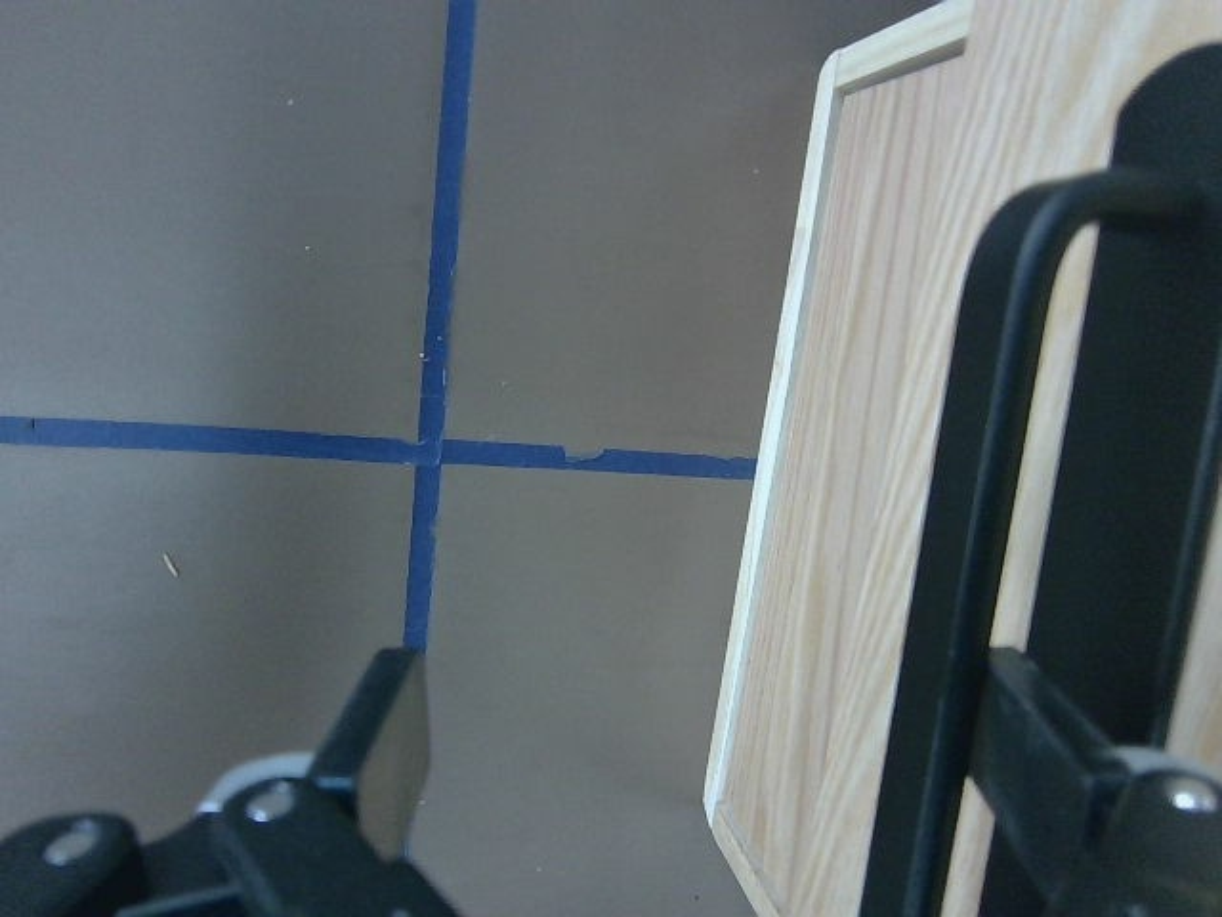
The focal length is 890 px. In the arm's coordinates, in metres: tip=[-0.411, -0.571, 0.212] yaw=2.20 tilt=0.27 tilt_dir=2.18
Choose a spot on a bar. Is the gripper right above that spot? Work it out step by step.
Bar: at (986, 528)
Where the gripper would land: (528, 447)
Offset right in the image: about 0.037 m
Offset up in the image: about 0.031 m (measured in the arm's xy plane; from this camera angle, the point appears below the landing spot)
Image right, in the arm's axes = (cos(yaw), sin(yaw)) = (cos(2.20), sin(2.20)) = (-0.589, 0.808)
Image up, in the arm's axes = (-sin(yaw), cos(yaw)) = (-0.808, -0.589)
Move = offset right * image right + offset up * image up = 0.037 * (-0.589, 0.808) + 0.031 * (-0.808, -0.589) = (-0.047, 0.012) m
New position = tip + move = (-0.411, -0.571) + (-0.047, 0.012) = (-0.458, -0.559) m
Distance to move = sqrt((-0.047)^2 + 0.012^2) = 0.049 m
Lined up (within 0.02 m)? 0.049 >= 0.02, so no
